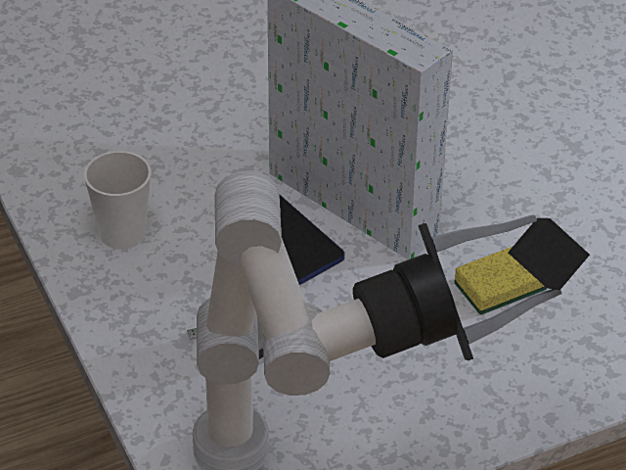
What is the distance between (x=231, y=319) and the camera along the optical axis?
177.6cm

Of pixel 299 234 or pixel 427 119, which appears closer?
pixel 427 119

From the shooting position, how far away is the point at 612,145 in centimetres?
229.5

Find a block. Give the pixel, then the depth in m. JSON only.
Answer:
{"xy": [549, 254], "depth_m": 1.745}

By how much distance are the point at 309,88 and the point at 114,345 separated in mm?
358

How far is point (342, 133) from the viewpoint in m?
2.108

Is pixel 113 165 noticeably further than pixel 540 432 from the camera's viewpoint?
Yes

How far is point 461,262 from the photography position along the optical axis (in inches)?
84.55

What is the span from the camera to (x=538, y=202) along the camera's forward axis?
2222mm

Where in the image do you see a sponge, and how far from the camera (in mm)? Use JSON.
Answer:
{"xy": [495, 281], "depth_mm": 2091}

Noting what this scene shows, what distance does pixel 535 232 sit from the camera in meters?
1.751

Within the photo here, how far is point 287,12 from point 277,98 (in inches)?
5.20

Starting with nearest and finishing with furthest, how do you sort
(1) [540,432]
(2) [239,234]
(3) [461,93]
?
(2) [239,234]
(1) [540,432]
(3) [461,93]

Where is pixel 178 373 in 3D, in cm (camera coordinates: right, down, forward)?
(-14.4, 14.9, 202.3)

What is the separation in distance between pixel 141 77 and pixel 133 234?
30.8 centimetres

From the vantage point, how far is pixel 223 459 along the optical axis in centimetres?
189.7

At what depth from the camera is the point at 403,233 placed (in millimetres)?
2129

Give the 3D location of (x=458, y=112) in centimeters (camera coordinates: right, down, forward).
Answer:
(18.0, -15.2, 233.8)

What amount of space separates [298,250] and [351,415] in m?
0.246
